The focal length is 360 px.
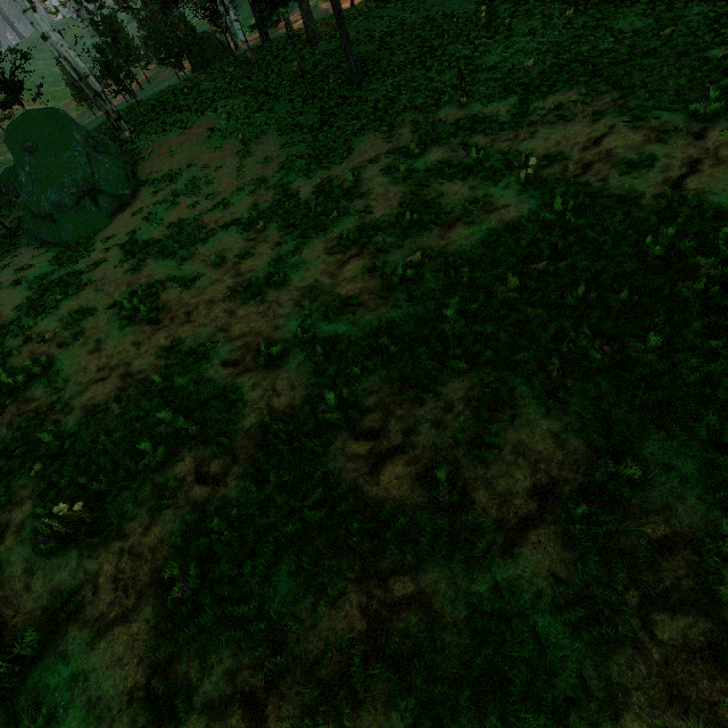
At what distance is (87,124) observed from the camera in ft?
126

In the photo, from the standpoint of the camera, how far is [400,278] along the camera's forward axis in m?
8.55

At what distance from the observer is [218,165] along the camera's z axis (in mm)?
18547

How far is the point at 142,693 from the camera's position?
4633 mm

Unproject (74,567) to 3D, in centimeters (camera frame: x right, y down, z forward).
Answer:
(-494, 346, 621)

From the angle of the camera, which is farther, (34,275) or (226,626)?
(34,275)

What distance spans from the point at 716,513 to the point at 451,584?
3077mm

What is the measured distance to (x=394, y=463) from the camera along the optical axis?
5691mm

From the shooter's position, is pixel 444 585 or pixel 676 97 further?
pixel 676 97

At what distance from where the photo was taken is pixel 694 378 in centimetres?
502

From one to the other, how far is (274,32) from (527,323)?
145 ft

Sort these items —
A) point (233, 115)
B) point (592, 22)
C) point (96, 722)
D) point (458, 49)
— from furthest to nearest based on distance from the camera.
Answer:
point (233, 115), point (458, 49), point (592, 22), point (96, 722)

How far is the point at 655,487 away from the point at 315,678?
462 centimetres

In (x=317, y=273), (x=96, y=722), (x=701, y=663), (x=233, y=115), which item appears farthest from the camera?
(x=233, y=115)

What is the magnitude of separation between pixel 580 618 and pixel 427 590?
164 cm

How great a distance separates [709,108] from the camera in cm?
878

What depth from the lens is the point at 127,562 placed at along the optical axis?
596 cm

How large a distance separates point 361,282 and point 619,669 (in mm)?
7898

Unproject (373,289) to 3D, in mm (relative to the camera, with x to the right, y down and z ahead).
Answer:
(233, -1794, 8766)

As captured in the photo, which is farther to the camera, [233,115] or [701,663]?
[233,115]

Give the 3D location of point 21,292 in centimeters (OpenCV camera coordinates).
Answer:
(-1403, -291, 1489)

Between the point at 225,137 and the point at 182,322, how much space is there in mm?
14302

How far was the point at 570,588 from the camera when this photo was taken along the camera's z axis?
4.00 m
